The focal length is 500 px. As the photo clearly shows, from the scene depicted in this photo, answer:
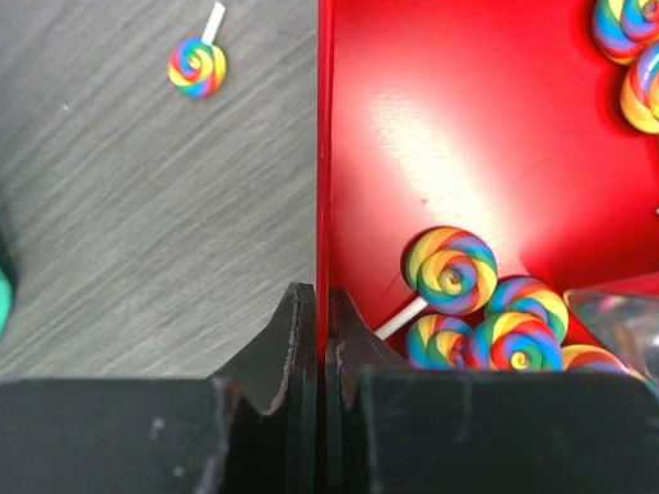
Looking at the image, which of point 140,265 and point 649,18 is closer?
point 649,18

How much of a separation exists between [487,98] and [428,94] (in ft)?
0.059

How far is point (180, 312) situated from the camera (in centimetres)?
23.5

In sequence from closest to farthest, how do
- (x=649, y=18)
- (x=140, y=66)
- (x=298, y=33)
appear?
(x=649, y=18) → (x=298, y=33) → (x=140, y=66)

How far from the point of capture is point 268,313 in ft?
0.723

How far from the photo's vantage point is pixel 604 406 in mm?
34

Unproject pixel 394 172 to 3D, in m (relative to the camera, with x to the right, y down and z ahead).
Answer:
(0.020, -0.023, 0.156)

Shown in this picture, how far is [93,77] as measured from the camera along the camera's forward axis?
23.7cm

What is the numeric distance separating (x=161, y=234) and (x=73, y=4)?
0.395 feet

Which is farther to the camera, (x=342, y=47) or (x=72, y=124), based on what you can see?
(x=72, y=124)

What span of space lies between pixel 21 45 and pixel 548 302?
27.1cm

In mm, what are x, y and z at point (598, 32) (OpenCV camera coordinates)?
(77, -62, 141)

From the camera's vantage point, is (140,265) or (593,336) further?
(140,265)

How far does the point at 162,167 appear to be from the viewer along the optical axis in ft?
0.754

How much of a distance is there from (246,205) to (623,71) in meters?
0.147

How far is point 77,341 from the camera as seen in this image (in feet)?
0.840

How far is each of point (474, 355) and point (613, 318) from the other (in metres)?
0.041

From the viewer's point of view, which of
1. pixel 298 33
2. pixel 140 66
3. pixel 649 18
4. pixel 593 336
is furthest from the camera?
pixel 140 66

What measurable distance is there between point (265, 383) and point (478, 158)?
0.107 metres

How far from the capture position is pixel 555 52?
5.81 inches

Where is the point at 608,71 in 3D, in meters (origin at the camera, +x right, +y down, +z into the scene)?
(0.083, -0.052, 0.147)

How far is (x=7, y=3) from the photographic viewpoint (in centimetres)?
24.9

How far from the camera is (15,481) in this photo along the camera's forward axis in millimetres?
30
